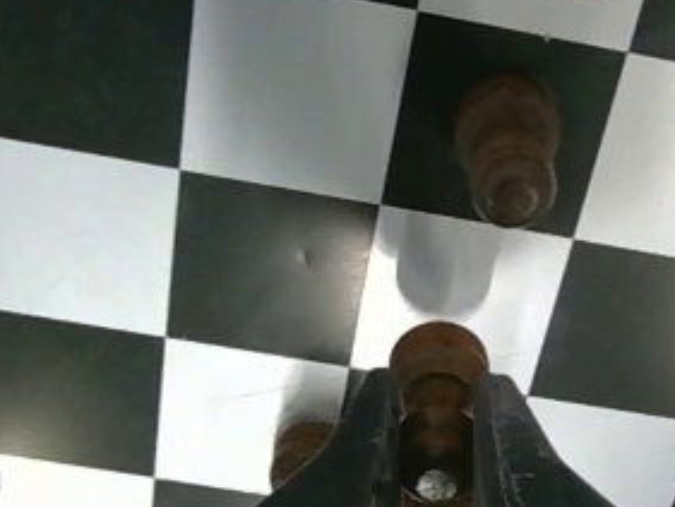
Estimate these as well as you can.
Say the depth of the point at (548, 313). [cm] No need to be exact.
I'd say 17 centimeters.

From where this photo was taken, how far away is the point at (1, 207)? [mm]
Estimated at 171 millimeters.

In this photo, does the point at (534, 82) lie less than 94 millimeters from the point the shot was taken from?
nope

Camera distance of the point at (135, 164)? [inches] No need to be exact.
About 6 inches from the camera.

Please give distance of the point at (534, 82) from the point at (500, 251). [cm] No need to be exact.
approx 3 centimeters

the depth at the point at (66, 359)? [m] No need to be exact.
It's roughly 0.18 meters from the lens.

